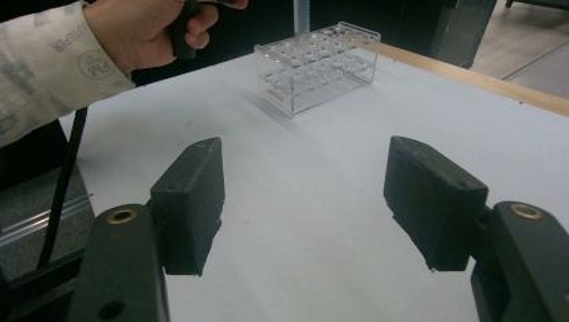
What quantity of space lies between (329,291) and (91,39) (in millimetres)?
278

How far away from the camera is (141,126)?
377 millimetres

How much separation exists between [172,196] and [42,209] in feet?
5.072

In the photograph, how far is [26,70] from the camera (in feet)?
0.798

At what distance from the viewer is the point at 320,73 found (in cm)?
37.2

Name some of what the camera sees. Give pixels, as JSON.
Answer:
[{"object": "clear rack", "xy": [316, 63]}]

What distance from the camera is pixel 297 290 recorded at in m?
0.209

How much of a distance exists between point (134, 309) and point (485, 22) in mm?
2186

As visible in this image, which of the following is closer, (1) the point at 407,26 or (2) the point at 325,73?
(2) the point at 325,73

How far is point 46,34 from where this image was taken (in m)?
0.238

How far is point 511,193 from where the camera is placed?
0.884ft

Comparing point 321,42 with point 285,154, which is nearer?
point 285,154

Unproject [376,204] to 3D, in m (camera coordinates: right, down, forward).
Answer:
(0.084, 0.040, 0.266)

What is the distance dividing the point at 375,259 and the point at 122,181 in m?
0.255

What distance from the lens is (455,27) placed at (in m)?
1.501

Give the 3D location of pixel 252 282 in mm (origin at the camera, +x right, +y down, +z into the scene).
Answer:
(-23, 90, 215)

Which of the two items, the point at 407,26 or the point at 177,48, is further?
the point at 407,26

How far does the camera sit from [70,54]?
0.805 feet
